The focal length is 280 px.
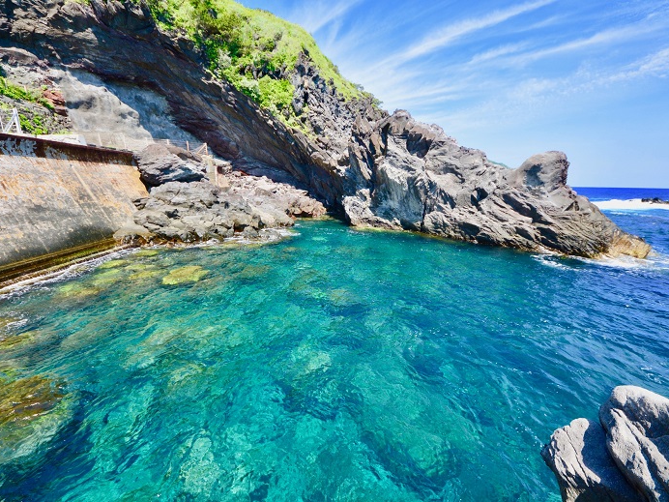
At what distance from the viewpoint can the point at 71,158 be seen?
1511 centimetres

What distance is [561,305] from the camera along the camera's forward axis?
1158cm

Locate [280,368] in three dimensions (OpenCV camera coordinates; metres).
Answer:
(-1.38, 3.01, 7.18)

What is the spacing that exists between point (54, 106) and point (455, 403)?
3602 centimetres

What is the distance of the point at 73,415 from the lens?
5462 millimetres

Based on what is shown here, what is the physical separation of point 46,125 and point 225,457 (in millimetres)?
31417

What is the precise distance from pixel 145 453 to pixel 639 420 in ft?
23.1

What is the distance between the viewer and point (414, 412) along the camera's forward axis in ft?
19.7

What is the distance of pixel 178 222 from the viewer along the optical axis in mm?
18288

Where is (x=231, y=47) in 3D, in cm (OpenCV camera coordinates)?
(-1085, -2135, 2940)

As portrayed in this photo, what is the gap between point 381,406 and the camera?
6136mm

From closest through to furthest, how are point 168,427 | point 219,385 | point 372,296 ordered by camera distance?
1. point 168,427
2. point 219,385
3. point 372,296

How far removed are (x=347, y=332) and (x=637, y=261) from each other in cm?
2160

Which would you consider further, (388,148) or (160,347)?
(388,148)

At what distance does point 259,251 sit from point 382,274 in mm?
7605

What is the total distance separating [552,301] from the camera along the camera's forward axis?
468 inches

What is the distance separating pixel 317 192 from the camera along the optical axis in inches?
1443

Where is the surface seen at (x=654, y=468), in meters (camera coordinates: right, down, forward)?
(2.97, 2.02, 2.61)

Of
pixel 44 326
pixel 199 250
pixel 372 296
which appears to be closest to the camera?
pixel 44 326

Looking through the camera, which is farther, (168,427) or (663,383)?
(663,383)

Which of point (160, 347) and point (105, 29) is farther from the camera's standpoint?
point (105, 29)

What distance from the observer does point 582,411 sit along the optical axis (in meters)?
6.07

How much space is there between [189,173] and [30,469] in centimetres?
2126
